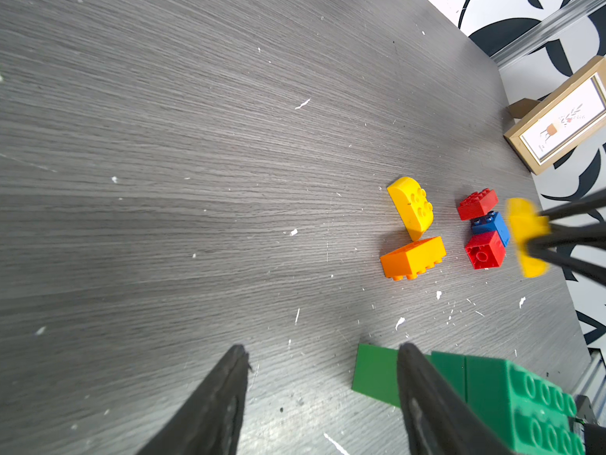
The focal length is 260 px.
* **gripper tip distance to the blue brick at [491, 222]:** 35.7 centimeters
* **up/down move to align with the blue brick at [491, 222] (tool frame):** 8.5 centimeters down
